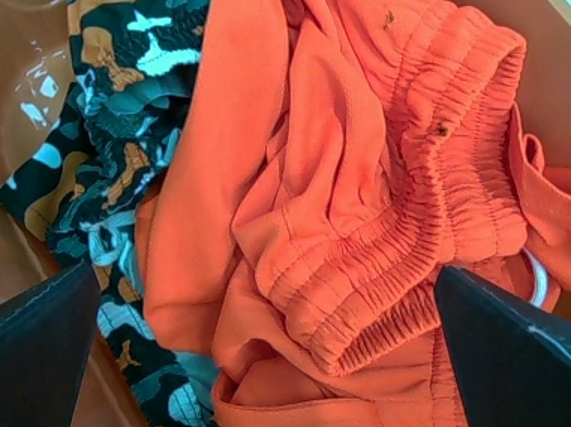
How much farther forward along the approach axis is the orange fabric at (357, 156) than the fingertips? (Unit: m) Leave out the unit. 0.104
How far is the orange fabric displaced sideways from the gripper fingers? (Unit: m) 0.036 right
